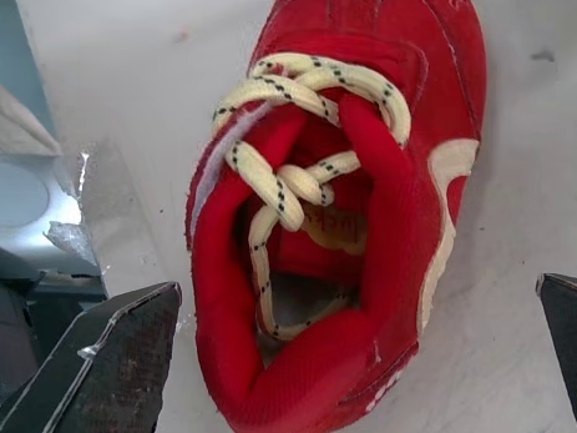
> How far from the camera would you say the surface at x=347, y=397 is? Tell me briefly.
Its depth is about 100 mm.
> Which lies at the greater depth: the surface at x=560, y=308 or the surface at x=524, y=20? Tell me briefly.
The surface at x=524, y=20 is further away.
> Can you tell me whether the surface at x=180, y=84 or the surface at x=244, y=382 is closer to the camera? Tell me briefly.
That would be the surface at x=244, y=382.
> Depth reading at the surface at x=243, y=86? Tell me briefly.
The camera is 107 mm from the surface at x=243, y=86.
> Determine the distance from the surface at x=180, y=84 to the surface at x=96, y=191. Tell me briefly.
Roughly 53 mm in a straight line.
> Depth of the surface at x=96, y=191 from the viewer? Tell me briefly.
It's about 190 mm away.
